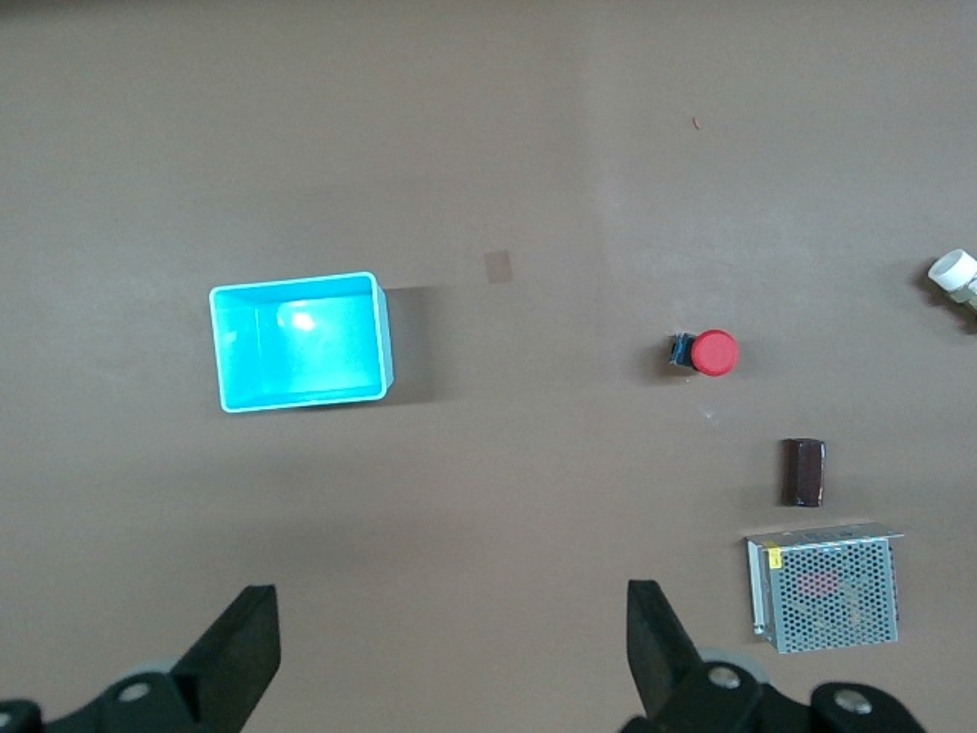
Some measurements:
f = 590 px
Query: Going 80 cm along the direction the fingers point: short of the red button still? Return a boolean.
Result: false
Query: For a straight-on approach to the red button, what lateral and vertical repositioning does the gripper need first (cm)? Answer in a sentence.
Result: Shift it 19 cm right and 5 cm up.
